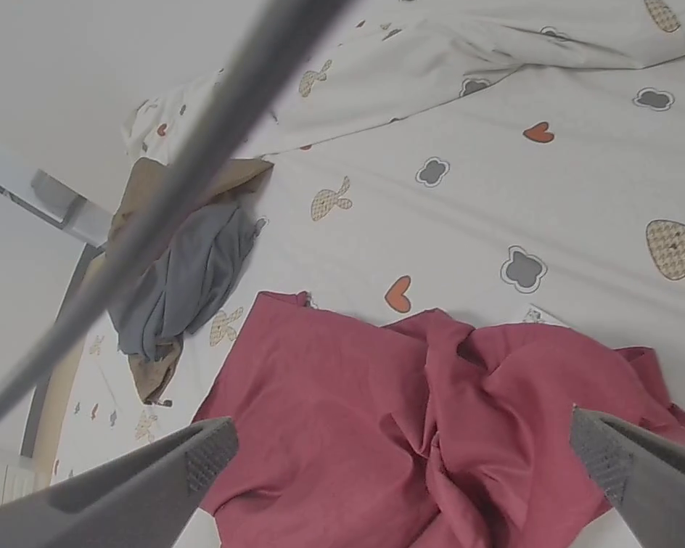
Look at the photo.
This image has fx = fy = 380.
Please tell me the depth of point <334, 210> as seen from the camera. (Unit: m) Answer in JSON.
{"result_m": 0.554}
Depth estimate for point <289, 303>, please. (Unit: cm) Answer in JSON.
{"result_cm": 49.1}
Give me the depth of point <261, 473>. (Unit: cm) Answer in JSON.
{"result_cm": 36.6}
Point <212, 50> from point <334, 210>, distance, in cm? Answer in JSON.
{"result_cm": 92.6}
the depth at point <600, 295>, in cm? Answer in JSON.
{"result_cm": 27.7}
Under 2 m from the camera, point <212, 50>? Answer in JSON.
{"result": true}
